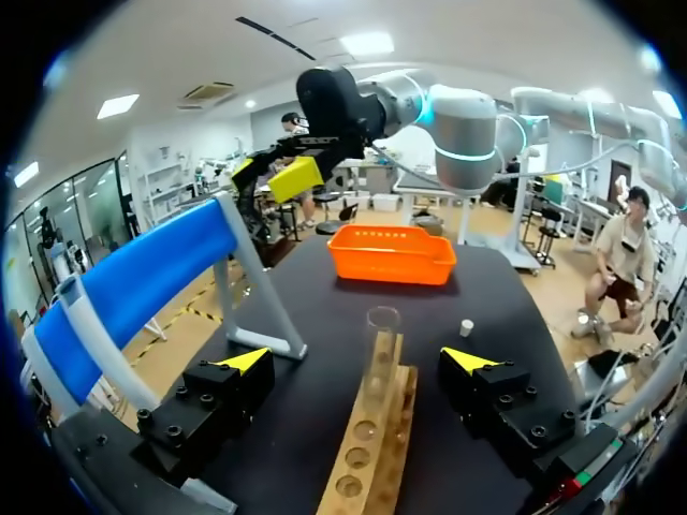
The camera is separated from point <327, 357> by 35.3 cm.
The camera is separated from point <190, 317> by 154.7 cm.
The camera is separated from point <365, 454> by 15.1 cm.
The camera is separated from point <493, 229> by 295.8 cm.
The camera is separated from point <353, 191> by 386.5 cm.
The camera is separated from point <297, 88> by 18.9 cm.
